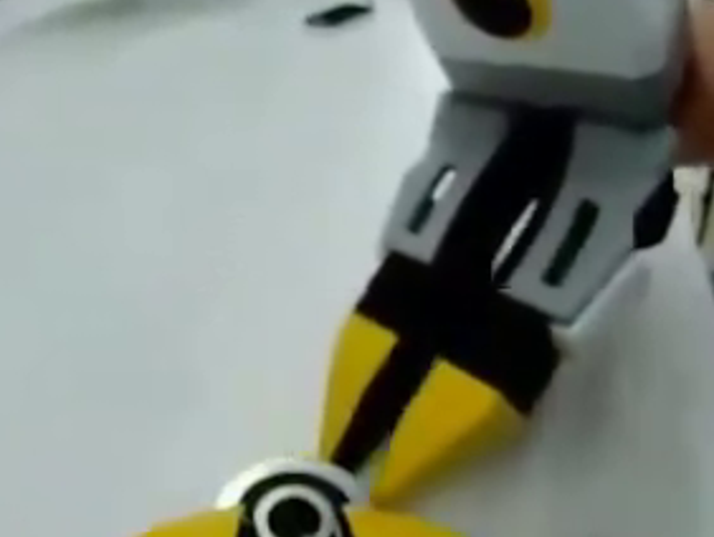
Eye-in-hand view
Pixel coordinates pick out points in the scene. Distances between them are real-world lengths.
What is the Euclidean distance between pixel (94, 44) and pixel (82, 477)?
51.7 centimetres.
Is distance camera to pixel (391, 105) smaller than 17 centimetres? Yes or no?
No.
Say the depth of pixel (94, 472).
14.2 centimetres.
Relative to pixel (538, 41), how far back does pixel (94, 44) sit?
37.5 centimetres.
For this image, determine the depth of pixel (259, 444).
15.9 centimetres.
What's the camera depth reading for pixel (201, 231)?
24.2 centimetres.
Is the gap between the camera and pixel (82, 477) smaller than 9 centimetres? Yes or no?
No.
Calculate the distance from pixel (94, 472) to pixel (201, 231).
12.8 centimetres.
